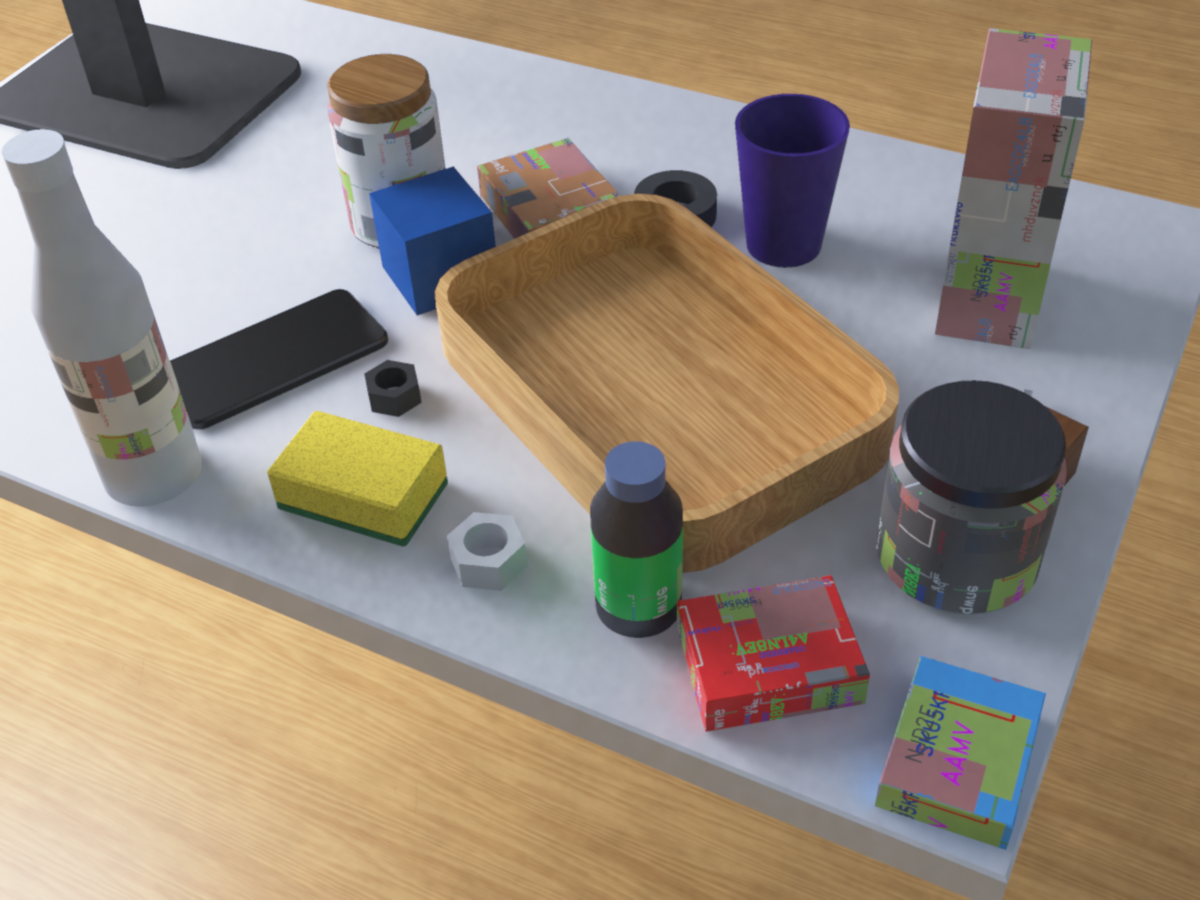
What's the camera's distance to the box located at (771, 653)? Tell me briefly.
Depth: 72.5cm.
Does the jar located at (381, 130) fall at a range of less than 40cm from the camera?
No
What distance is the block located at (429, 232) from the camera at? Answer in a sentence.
I'd say 92.8cm.
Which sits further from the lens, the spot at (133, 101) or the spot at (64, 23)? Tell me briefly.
The spot at (64, 23), by depth.
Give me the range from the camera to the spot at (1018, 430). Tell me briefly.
Roughly 73.1cm.
